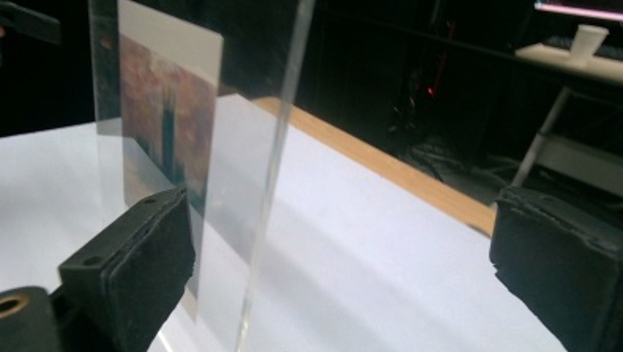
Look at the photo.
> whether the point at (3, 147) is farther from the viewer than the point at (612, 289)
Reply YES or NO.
YES
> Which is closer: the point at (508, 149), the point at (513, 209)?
point at (513, 209)
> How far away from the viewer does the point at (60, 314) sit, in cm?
5.7
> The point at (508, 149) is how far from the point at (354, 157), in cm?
170.3
